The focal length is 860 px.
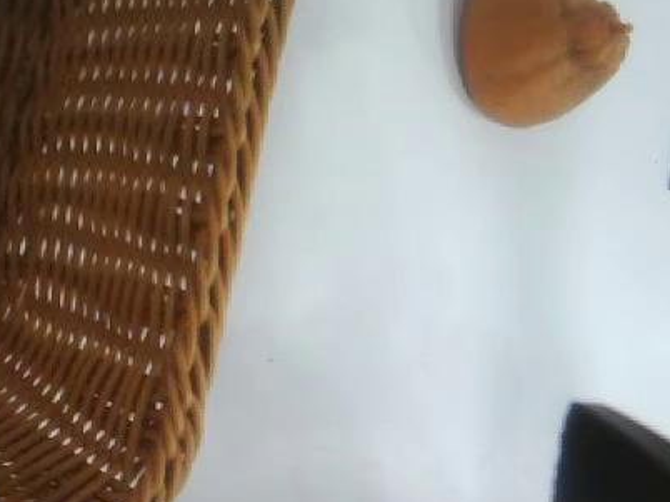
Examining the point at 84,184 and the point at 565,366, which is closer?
the point at 84,184

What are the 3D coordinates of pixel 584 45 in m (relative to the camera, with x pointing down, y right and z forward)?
(-0.093, 0.113, 0.407)

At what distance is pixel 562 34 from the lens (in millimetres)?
406

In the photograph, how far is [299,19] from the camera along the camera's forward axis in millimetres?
357

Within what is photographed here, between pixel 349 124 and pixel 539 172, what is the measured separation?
154 millimetres

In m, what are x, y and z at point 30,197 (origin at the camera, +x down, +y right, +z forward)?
(-0.016, -0.094, 0.262)

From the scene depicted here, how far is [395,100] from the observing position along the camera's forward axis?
40.4 centimetres

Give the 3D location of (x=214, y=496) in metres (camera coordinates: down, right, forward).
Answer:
(0.103, -0.051, 0.356)

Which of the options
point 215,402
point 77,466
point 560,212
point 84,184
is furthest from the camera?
point 560,212

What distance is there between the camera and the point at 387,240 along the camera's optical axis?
411mm

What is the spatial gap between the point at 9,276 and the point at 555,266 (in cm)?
34.6

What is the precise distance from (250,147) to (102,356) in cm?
7.2

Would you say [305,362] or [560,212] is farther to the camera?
[560,212]

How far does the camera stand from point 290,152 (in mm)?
363

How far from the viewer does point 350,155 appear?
38.7 centimetres

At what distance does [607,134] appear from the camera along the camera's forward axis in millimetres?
538

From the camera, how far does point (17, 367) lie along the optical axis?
252 millimetres

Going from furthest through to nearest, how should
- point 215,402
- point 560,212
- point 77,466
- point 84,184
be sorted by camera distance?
point 560,212 → point 215,402 → point 84,184 → point 77,466

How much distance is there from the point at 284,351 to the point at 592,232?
252 millimetres

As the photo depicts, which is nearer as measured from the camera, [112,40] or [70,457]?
[70,457]

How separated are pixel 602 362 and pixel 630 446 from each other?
49.0 centimetres

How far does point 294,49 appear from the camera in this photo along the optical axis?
35.7cm

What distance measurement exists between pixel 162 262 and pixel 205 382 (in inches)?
1.38
